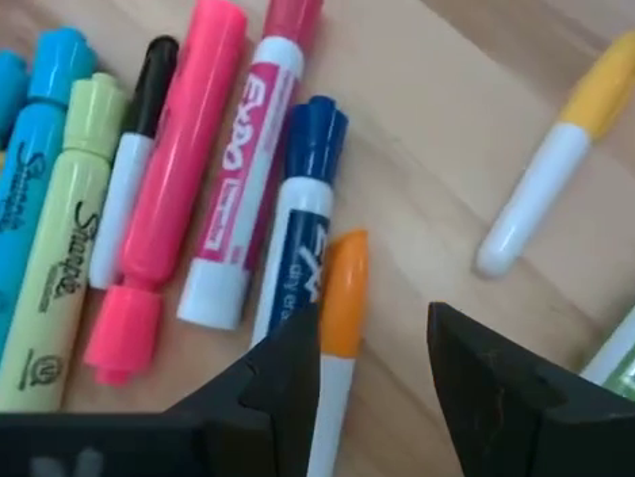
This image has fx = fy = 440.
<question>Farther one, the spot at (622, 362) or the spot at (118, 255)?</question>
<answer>The spot at (118, 255).</answer>
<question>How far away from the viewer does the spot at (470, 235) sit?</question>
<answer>0.139 metres.</answer>
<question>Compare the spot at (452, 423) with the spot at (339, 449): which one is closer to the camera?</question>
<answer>The spot at (452, 423).</answer>
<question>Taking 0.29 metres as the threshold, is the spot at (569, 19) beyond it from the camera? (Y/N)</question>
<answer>N.</answer>
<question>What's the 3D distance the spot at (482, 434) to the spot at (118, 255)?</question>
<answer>0.115 metres.</answer>
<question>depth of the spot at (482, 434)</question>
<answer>0.074 metres.</answer>
